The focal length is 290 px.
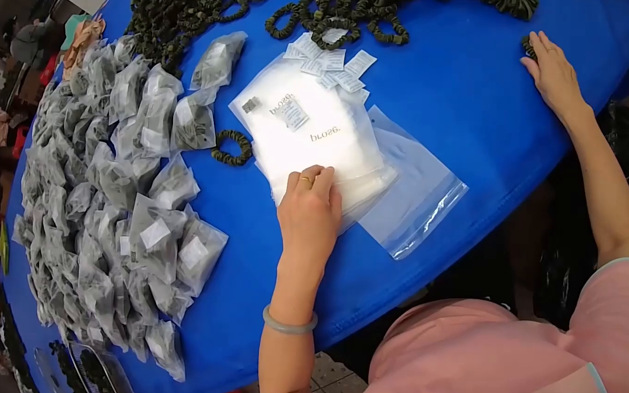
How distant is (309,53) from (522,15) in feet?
1.280

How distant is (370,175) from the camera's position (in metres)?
0.375

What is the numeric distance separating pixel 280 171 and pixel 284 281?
163 millimetres

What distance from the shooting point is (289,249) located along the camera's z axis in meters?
0.334

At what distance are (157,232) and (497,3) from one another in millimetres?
688

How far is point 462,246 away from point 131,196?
555 millimetres

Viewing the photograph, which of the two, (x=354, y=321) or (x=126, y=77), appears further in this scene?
(x=126, y=77)

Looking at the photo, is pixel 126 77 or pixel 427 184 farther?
pixel 126 77

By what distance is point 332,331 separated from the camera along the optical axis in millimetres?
387

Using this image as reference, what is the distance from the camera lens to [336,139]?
0.396m

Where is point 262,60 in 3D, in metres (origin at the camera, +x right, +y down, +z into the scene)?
(-0.098, -0.239, 0.462)

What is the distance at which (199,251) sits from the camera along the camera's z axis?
427 mm

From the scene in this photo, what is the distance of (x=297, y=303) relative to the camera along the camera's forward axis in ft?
1.065

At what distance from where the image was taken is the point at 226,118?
0.471 m

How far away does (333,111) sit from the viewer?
0.404 m

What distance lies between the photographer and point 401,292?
0.365m

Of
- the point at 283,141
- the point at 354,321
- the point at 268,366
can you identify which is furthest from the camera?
the point at 283,141

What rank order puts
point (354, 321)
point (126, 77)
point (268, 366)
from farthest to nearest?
point (126, 77) > point (354, 321) > point (268, 366)

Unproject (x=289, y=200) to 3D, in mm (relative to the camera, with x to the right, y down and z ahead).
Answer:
(-30, 5, 338)

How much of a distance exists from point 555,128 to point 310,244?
39.9cm

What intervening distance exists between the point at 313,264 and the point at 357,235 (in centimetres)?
8.9

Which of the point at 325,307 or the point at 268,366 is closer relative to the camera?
the point at 268,366

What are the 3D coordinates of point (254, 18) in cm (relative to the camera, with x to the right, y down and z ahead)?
(-13.1, -35.2, 48.2)
